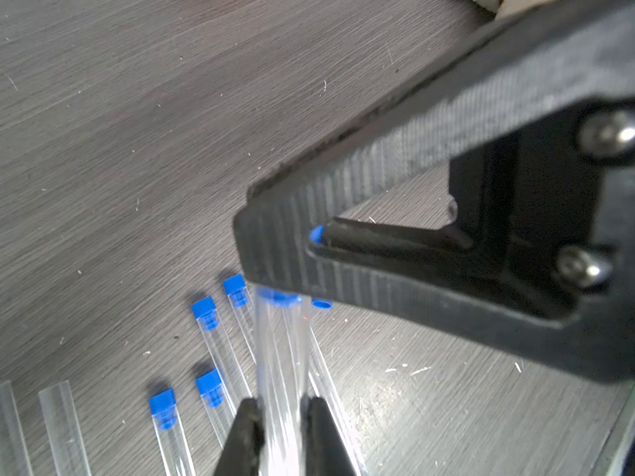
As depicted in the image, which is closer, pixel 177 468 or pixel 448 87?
pixel 448 87

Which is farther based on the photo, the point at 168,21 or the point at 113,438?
the point at 168,21

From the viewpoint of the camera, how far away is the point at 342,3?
0.350 m

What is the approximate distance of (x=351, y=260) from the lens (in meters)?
0.068

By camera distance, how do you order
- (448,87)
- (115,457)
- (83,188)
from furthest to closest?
(83,188), (115,457), (448,87)

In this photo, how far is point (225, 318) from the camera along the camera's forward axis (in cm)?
21.6

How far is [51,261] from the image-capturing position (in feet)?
0.604

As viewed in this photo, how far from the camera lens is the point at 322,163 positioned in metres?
0.062

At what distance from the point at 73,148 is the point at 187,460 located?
0.733ft

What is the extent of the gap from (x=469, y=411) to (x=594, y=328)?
247 millimetres

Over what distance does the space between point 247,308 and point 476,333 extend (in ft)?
0.587

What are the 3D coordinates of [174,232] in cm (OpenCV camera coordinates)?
(-10.9, -0.4, 21.9)

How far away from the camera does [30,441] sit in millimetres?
156

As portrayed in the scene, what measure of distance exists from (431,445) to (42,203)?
33.5cm

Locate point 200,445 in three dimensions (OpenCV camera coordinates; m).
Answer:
(-0.077, 0.128, 0.189)

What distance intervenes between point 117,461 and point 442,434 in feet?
0.775

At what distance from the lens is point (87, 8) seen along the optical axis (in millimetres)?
243

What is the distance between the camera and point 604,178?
0.183 ft

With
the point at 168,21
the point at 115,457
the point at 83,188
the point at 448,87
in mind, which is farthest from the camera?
the point at 168,21

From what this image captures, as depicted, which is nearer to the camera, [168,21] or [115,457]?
[115,457]

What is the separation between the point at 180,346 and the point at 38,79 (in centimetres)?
22.4

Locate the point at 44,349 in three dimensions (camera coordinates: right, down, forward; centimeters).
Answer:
(-17.4, 6.7, 17.0)

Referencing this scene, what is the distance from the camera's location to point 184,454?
184 mm
